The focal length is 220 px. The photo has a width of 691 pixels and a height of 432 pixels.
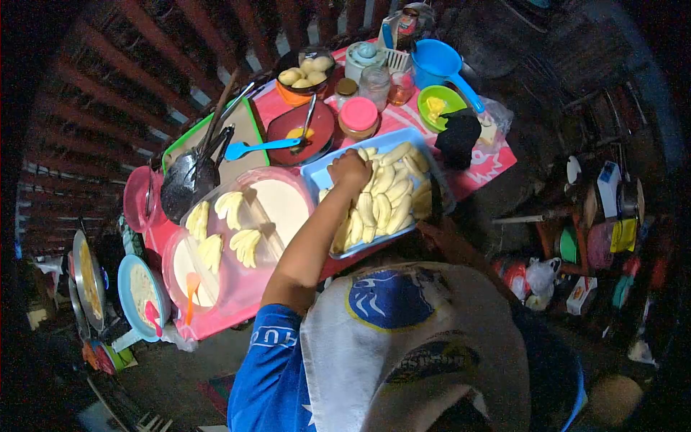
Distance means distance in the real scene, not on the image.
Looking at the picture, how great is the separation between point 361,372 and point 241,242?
0.390 metres

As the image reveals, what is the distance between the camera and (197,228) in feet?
1.454

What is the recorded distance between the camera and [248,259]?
1.441 ft

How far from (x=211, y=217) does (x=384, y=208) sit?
420 millimetres

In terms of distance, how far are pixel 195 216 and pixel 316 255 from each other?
35.9 cm

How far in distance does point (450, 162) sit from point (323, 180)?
1.095 feet

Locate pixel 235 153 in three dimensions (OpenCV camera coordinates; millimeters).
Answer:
(-334, -177, 546)

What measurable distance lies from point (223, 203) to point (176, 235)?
22.9 centimetres

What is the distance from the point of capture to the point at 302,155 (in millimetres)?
556

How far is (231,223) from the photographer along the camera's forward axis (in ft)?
1.478

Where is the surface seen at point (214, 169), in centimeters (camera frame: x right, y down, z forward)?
(-41.4, -13.9, 55.4)

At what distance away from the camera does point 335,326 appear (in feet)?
0.677

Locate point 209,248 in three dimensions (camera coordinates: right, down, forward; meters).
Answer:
(-0.340, 0.077, 0.441)

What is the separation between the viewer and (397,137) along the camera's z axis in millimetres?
550

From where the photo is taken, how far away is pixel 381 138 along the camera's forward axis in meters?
0.541

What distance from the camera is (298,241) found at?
1.077ft

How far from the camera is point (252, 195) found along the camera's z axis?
1.711 ft
